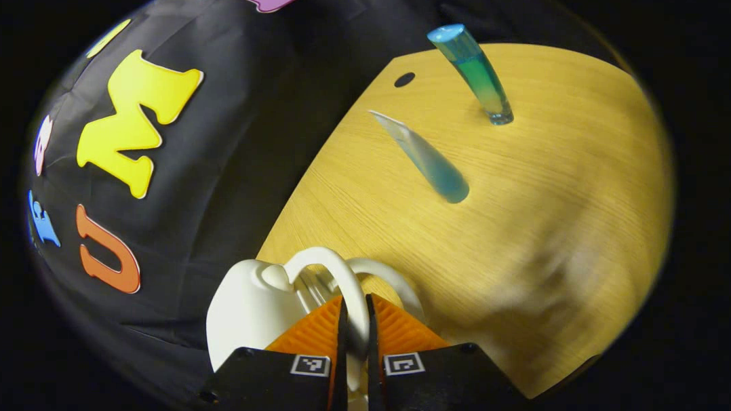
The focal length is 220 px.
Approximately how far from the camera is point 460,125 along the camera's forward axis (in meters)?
0.22

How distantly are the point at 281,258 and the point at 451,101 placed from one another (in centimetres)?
42.4

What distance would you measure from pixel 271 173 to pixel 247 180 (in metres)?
0.06

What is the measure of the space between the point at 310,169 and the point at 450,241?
36.7 cm

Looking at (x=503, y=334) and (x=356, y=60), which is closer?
(x=503, y=334)

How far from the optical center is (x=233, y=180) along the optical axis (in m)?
0.38

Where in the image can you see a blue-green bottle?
(472,71)

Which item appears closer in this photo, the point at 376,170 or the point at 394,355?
the point at 394,355

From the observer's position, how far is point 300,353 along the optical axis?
0.225 feet

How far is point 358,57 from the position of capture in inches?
15.54

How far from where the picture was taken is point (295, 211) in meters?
0.43

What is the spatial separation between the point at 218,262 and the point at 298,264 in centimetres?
44.8

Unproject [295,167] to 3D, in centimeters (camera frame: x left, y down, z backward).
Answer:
(15.3, -9.4, -45.0)

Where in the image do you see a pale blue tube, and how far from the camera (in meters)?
[429, 161], 0.137 meters

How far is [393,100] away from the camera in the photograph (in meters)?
0.34

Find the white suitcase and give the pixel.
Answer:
(241, 308)

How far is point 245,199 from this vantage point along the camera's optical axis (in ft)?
1.36

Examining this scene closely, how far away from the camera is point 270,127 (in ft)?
1.24

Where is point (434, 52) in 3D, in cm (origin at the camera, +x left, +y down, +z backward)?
(-14.7, -36.1, -32.3)

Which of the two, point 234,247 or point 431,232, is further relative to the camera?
point 234,247

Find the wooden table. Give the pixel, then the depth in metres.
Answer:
(536,217), 0.129 metres
